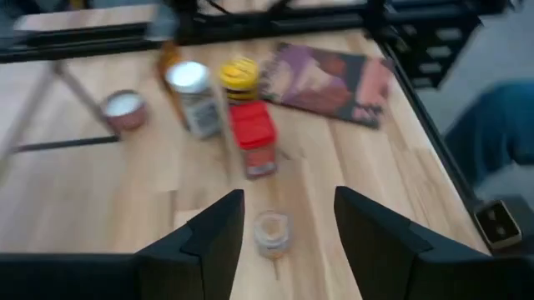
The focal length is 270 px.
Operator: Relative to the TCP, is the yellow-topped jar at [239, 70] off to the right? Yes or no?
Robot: no
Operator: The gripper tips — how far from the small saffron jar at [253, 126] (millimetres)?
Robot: roughly 212 millimetres
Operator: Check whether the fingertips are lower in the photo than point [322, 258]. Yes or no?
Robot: no
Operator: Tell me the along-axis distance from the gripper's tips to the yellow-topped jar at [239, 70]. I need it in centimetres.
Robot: roughly 24.5 centimetres
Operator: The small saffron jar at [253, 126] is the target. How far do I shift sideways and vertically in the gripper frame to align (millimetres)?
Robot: left by 29 millimetres, then down by 23 millimetres
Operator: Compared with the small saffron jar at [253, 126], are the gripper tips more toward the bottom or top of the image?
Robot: bottom
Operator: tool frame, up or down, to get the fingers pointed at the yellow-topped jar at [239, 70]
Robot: up
